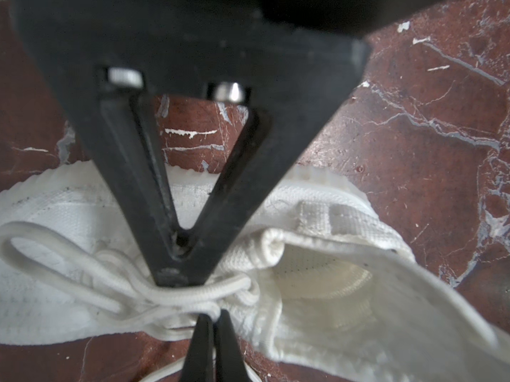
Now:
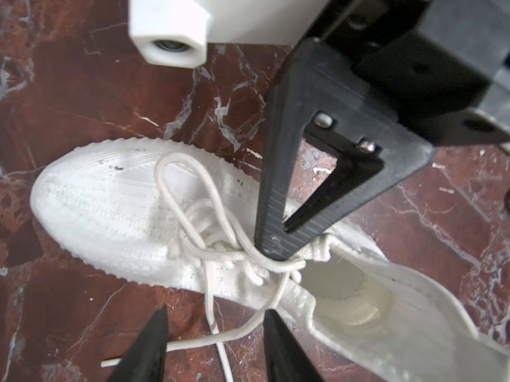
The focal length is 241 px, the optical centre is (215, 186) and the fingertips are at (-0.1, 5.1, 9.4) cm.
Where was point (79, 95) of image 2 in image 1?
out of view
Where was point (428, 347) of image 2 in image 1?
[429, 342]
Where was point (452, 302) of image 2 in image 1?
[448, 298]
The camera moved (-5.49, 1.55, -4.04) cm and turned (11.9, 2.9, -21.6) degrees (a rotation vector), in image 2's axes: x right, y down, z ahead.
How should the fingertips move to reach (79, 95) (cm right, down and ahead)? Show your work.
In image 1: out of view, so can't triangulate
Estimated depth ≈ 17.8 cm
Right of the camera ≈ -10.1 cm
Down from the camera ≈ -6.3 cm
Offset = (right, down, depth) − fingertips = (-10.1, -6.3, 17.8) − (-0.1, 5.1, 9.4) = (-10.0, -11.4, 8.4) cm
Between the fingers? no
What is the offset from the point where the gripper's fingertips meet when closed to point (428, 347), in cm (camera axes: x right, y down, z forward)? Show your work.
In image 1: (429, 342)
Lens distortion: small
Corrected for the turn = (429, 342) rotated by (-11.9, -2.9, 21.6) degrees = (358, 500)
Shift in y = 500 − 347 = 153 px
Pixels from centre = 500 − 186 = 314 px
Depth = (focal length × move down − pixels from centre × move ahead) / shift = (241 × 1.55 − 314 × (-4.04)) / 153 = (373.55 − (-1268.56)) / 153 = 1642.11 / 153 = 10.7 cm
Right of the camera ≈ 9.5 cm
Down from the camera ≈ 6.7 cm
Offset = (right, down, depth) − fingertips = (9.5, 6.7, 10.7) − (-0.1, 5.1, 9.4) = (9.6, 1.6, 1.3) cm
Between the fingers? no
